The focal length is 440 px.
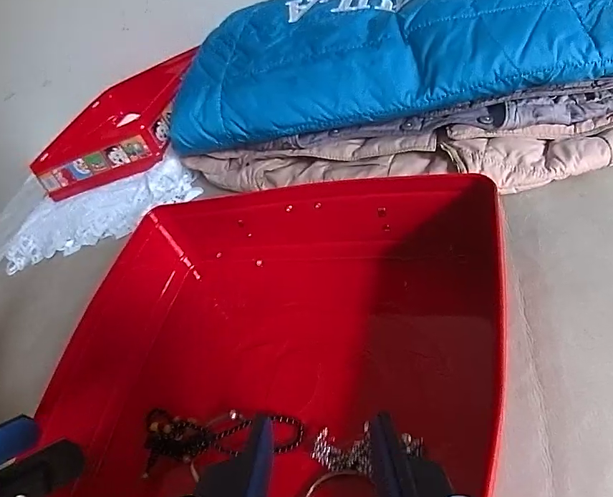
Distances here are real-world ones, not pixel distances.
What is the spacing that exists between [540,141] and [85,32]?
2.328ft

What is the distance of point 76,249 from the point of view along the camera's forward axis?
0.478 metres

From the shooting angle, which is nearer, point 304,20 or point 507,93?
point 507,93

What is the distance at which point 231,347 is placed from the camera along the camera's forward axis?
0.956 ft

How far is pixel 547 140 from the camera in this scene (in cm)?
30.6

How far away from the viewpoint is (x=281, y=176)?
1.291 feet

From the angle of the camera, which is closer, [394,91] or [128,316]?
[128,316]

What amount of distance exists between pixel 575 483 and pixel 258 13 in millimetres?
501

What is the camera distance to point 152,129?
0.483m

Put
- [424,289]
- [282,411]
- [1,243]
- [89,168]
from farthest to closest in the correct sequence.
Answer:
[1,243]
[89,168]
[424,289]
[282,411]

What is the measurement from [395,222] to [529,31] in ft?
0.622

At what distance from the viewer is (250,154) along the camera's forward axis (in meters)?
0.418

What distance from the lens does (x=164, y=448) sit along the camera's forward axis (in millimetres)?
246

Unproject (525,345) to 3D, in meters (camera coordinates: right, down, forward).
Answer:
(0.122, 0.051, 0.218)

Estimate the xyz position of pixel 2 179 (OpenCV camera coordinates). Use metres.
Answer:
(-0.770, -0.204, 0.922)

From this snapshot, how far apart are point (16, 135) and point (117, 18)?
16.27 inches

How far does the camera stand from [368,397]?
0.232 meters

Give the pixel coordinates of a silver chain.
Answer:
(357,453)
